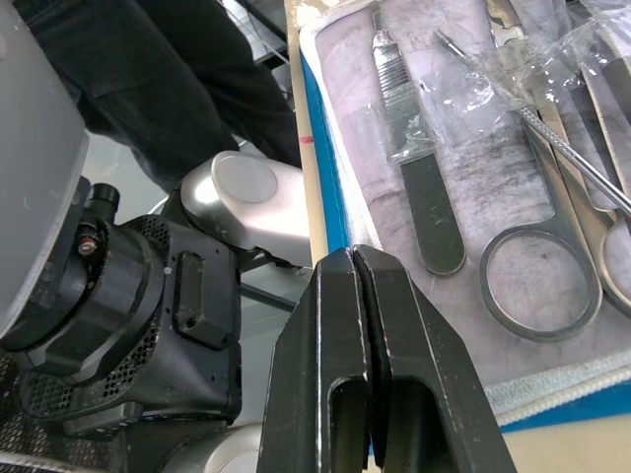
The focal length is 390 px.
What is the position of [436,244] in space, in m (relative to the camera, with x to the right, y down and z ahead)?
(0.033, 0.003, 0.105)

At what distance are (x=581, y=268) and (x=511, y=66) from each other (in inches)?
2.54

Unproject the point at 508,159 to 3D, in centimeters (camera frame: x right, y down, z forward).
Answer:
(5.4, -2.1, 10.6)

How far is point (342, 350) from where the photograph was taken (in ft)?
0.199

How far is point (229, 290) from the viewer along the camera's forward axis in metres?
0.277

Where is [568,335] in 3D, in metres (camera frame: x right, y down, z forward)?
(0.056, 0.022, 0.084)

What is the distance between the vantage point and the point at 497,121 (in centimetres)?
11.0

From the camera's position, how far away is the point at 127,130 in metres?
0.662

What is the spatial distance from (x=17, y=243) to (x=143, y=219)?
13.3 cm

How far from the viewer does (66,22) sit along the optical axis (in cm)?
51.6

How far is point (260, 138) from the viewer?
0.929 m

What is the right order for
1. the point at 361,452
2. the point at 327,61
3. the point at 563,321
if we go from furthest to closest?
the point at 327,61 > the point at 563,321 > the point at 361,452

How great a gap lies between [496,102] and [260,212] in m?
0.240

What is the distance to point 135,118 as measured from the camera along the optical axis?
641mm

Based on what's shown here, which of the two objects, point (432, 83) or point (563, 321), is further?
point (432, 83)

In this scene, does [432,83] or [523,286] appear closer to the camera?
[523,286]

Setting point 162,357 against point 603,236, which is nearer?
point 603,236

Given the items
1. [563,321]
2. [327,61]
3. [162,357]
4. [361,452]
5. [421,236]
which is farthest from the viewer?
[162,357]

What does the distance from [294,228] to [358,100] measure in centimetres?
22.1

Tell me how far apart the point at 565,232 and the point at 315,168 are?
0.230ft

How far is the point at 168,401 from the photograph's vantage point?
218 millimetres

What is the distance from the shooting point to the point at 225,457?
0.202 meters
